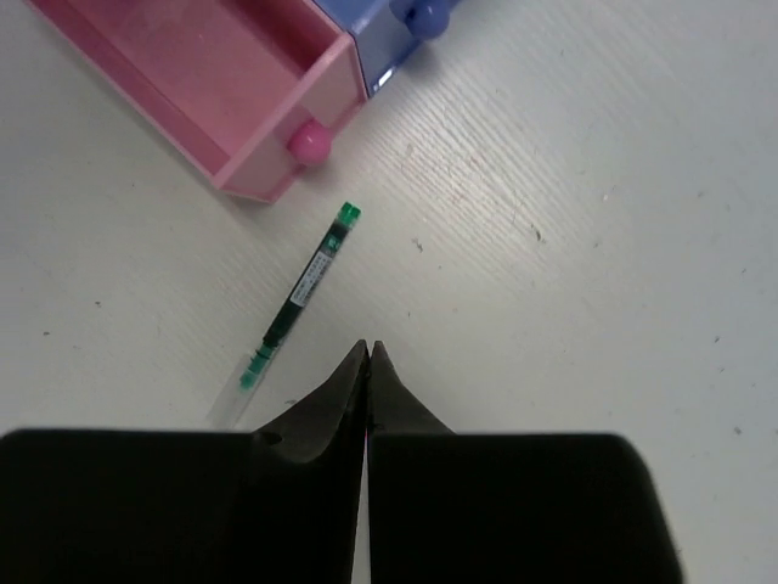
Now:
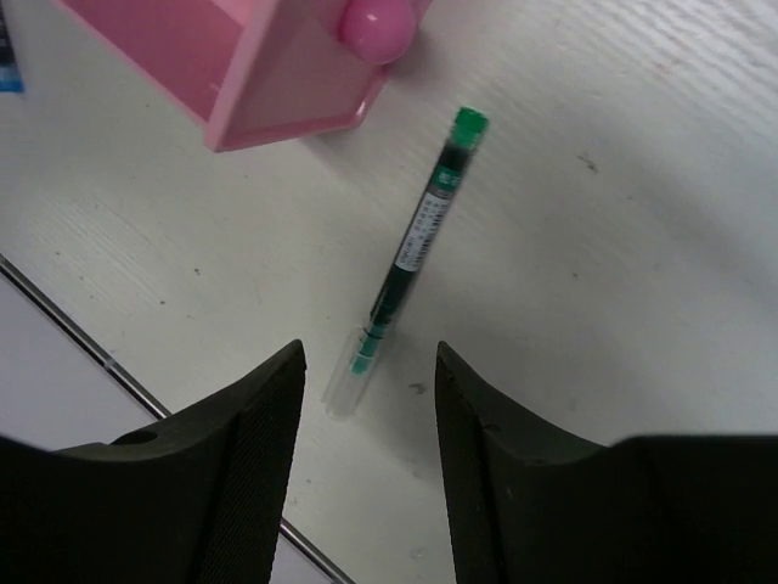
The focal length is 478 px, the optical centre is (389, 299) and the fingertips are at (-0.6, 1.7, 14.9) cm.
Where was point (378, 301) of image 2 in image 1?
[271, 328]
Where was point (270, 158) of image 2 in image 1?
[195, 218]
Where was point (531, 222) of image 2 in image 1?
[382, 278]
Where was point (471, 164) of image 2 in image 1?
[347, 238]
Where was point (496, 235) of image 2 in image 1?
[359, 285]
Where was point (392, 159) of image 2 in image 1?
[292, 229]
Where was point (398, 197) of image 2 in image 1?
[294, 254]
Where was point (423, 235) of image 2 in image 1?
[313, 280]
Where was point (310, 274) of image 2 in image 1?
[213, 308]
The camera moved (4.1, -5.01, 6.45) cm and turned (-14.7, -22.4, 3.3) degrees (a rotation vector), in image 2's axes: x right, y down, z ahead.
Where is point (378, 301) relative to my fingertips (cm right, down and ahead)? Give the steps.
Match in image 1: (271, 328)
Lens distortion: small
With the camera's turn undone = (271, 328) rotated by (14.7, 22.4, -3.3) degrees = (460, 204)
Disparity in y = 204 - 301 = -97 px
Pixels from centre = 204 - 299 = -95 px
Depth = (focal length · move down - pixels from centre · move ahead) / disparity = (478 · (-5.01) - (-95) · 6.45) / (-97) = (-2394.78 - (-612.75)) / (-97) = -1782.03 / (-97) = 18.4 cm
Right of the camera = (x - centre x) · depth / focal length = (378 - 389) · 18.4 / 478 = -0.4 cm
Down from the camera = (y - centre y) · depth / focal length = (301 - 299) · 18.4 / 478 = 0.1 cm
Offset = (right, down, depth) - fingertips = (-0.4, 0.1, 18.4) - (-0.6, 1.7, 14.9) = (0.2, -1.6, 3.5) cm
Between the fingers? no
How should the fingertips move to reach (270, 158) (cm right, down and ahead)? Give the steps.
Match in image 1: (195, 218)
Lens distortion: small
With the camera's turn undone = (195, 218) rotated by (14.7, 22.4, -3.3) degrees = (378, 100)
Disparity in x = 378 - 270 = 108 px
Pixels from centre = 378 - 389 = -11 px
Depth = (focal length · move right - pixels from centre · move ahead) / disparity = (478 · 4.1 - (-11) · 6.45) / 108 = (1959.8 - (-70.95)) / 108 = 2030.75 / 108 = 18.8 cm
Right of the camera = (x - centre x) · depth / focal length = (270 - 389) · 18.8 / 478 = -4.7 cm
Down from the camera = (y - centre y) · depth / focal length = (158 - 299) · 18.8 / 478 = -5.5 cm
Offset = (right, down, depth) - fingertips = (-4.7, -5.5, 18.8) - (-0.6, 1.7, 14.9) = (-4.1, -7.2, 3.9) cm
Between the fingers? no
